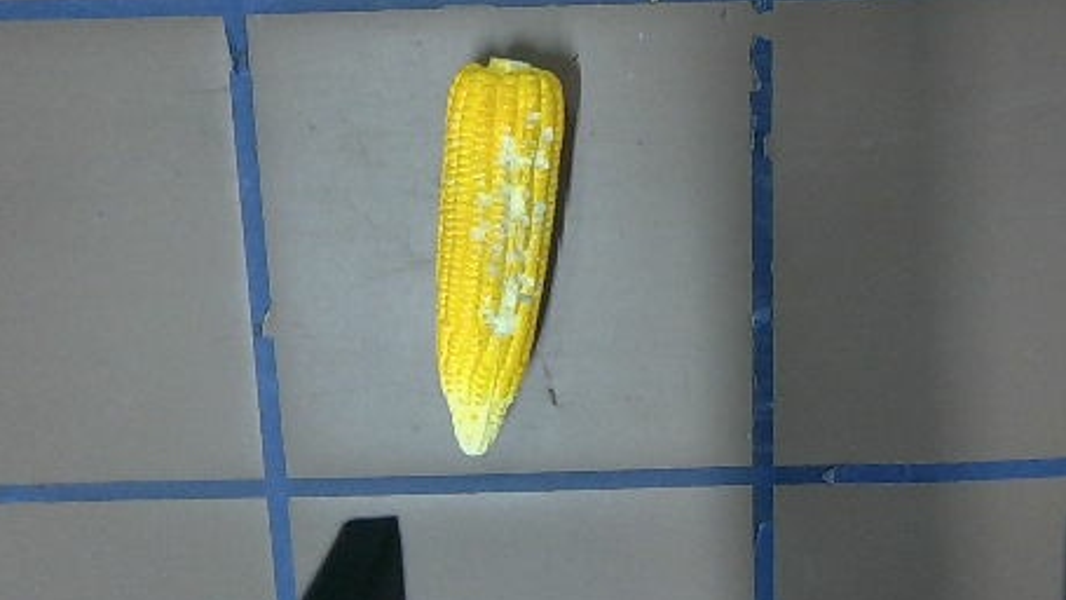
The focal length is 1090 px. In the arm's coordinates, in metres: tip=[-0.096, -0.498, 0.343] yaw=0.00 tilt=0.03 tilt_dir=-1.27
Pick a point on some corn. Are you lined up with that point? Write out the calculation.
Corn: at (502, 151)
Spot straight below the gripper: (666, 165)
Gap right in the image ≈ -0.070 m
Gap up in the image ≈ 0.015 m
Image right, in the arm's axes = (cos(yaw), sin(yaw)) = (cos(0.00), sin(0.00)) = (1.000, 0.000)
Image up, in the arm's axes = (-sin(yaw), cos(yaw)) = (0.000, 1.000)
Move = gap right × image right + gap up × image up = -0.070 × (1.000, 0.000) + 0.015 × (0.000, 1.000) = (-0.070, 0.015) m
New position = tip + move = (-0.096, -0.498) + (-0.070, 0.015) = (-0.166, -0.483) m
Distance to move = √((-0.070)² + 0.015²) = 0.072 m
Lined up (within 0.02 m)? 0.072 ≥ 0.02, so no
